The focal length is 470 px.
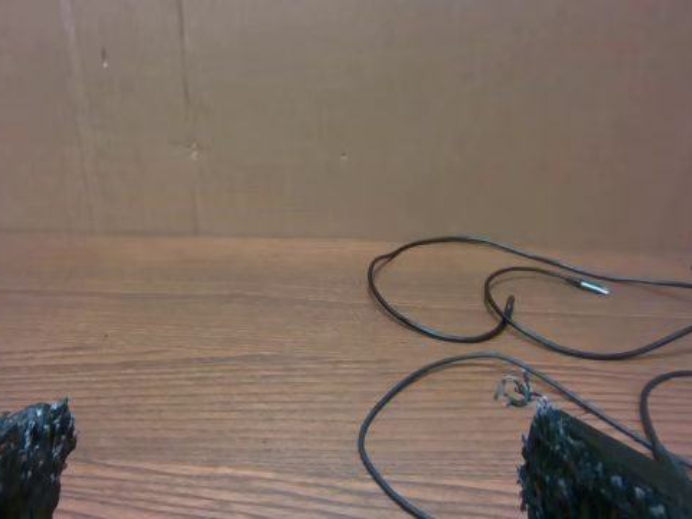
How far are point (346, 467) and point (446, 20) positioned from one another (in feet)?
1.543

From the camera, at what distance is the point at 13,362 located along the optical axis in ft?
1.218

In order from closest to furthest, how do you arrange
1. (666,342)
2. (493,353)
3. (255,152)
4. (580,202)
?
(493,353) → (666,342) → (255,152) → (580,202)

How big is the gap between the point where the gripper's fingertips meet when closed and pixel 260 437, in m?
0.249

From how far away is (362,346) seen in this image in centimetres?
42.2

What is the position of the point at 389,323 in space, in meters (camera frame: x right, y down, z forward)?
(0.041, 0.062, 0.459)

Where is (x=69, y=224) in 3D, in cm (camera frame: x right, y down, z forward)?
(-38.4, -4.9, 61.5)

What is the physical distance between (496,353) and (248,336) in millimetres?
222

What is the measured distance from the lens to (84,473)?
0.927 feet

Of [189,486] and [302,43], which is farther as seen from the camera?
[302,43]

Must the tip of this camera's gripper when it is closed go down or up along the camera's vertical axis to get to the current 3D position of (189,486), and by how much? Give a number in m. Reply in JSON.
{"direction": "down", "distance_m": 0.107}

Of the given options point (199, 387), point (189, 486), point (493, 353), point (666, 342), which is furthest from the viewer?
point (666, 342)

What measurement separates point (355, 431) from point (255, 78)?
41.4 cm

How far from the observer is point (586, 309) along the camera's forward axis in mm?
503

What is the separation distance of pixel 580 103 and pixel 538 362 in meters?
0.329

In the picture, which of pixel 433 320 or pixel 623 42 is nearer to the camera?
pixel 433 320

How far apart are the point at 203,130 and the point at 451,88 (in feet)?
0.993

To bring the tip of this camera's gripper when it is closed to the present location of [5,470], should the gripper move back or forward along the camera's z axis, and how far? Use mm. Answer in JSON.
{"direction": "back", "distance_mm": 24}

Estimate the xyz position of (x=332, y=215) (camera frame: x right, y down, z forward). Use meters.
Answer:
(-0.019, -0.058, 0.621)

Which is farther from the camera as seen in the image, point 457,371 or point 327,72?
point 327,72

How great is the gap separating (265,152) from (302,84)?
9.3cm

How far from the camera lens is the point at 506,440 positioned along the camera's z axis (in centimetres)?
33.5

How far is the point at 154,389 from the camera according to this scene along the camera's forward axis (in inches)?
13.97

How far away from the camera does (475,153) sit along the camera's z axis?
23.30 inches

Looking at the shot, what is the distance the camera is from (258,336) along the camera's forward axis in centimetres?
42.6

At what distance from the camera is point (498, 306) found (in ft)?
1.605

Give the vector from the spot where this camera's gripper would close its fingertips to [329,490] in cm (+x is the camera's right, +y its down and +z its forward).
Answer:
(-0.1, 10.8, 19.3)
